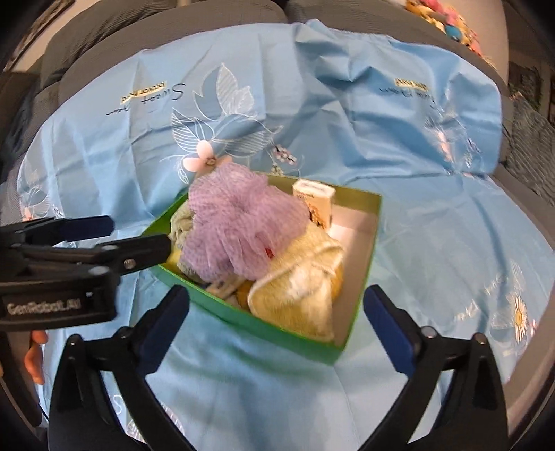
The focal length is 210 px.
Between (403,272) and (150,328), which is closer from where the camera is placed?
(150,328)

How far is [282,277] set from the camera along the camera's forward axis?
0.17 meters

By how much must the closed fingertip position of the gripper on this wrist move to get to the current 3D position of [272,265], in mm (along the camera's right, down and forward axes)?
(-6, -5, 41)

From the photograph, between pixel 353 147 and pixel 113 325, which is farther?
pixel 353 147

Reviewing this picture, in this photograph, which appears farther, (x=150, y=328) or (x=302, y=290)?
(x=302, y=290)

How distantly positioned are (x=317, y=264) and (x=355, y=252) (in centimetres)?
11.5

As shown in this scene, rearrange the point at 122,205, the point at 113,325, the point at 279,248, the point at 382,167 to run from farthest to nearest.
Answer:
1. the point at 382,167
2. the point at 122,205
3. the point at 113,325
4. the point at 279,248

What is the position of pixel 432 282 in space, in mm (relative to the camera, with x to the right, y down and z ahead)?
(209, 76, 229)

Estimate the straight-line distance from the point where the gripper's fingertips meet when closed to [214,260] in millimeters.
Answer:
60

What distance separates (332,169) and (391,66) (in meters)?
0.27

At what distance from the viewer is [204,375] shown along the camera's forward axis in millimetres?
173

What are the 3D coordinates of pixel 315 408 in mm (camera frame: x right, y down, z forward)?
(35, 170, 143)

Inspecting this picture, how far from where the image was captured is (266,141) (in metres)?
0.33

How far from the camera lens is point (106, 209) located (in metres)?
0.34

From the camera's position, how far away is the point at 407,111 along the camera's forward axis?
320 mm

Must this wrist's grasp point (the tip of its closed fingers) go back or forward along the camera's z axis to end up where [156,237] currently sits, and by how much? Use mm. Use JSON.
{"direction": "back", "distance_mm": 22}

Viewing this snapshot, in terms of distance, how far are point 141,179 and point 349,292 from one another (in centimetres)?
37.4

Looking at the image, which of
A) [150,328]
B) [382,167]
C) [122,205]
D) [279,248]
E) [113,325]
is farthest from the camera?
[382,167]

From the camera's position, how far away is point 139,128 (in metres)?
0.28

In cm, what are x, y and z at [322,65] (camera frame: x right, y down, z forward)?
(8.4, -31.3, 32.1)

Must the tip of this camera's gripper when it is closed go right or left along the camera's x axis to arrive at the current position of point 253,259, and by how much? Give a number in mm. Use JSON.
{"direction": "left", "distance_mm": 19}

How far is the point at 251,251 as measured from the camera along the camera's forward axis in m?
0.16

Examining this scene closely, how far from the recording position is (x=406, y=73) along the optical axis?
294 mm

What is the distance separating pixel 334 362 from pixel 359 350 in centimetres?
4.2

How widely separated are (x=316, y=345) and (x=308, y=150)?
34.5 cm

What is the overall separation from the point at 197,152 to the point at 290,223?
0.23 m

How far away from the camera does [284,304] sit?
0.569 feet
